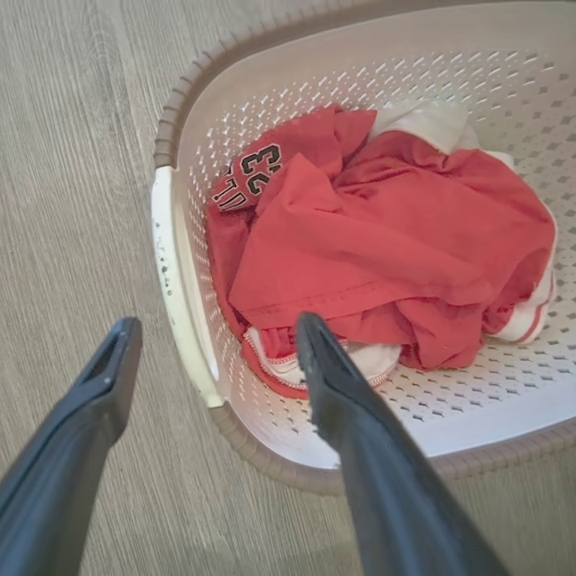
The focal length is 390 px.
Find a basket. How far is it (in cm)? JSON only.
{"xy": [562, 70], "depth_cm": 23.5}
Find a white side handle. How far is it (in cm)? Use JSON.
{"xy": [170, 257], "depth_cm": 17.9}
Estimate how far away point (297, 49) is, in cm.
20.5
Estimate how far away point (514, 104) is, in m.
0.268
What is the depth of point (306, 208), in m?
0.247
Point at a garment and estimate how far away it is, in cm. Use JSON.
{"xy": [390, 237], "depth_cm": 24.5}
